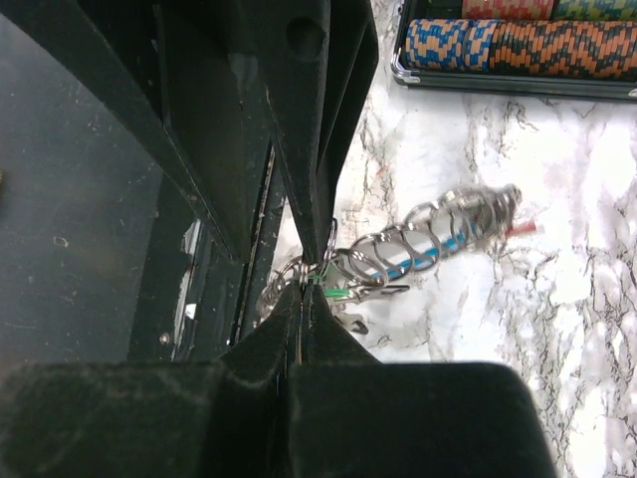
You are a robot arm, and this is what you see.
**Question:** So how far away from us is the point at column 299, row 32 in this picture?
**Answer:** ~0.08 meters.

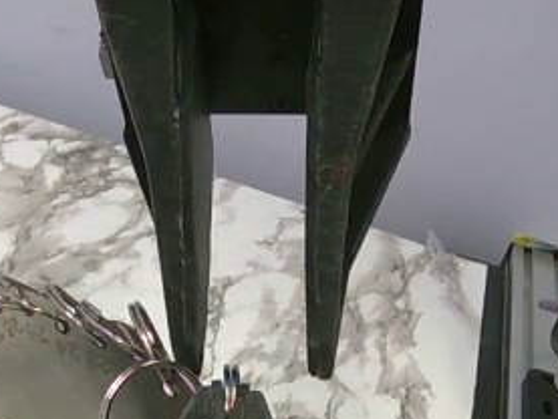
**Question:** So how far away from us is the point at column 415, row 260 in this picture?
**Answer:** ~0.72 meters.

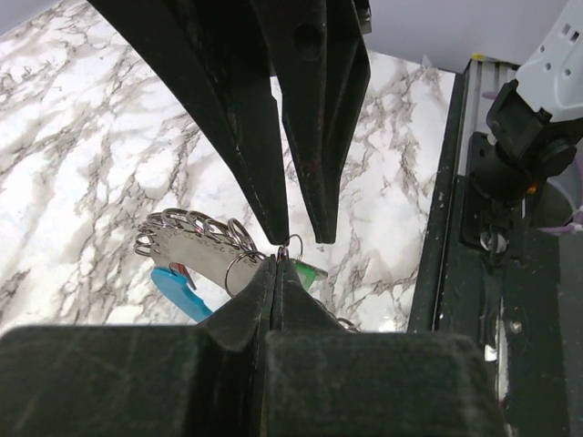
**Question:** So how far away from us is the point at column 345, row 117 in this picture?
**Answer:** ~0.14 meters.

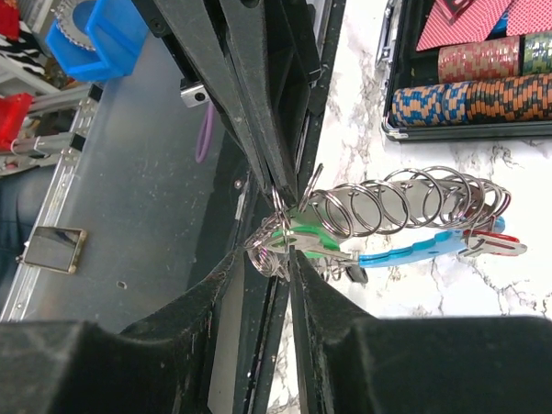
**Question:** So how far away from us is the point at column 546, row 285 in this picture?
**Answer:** ~0.29 meters.

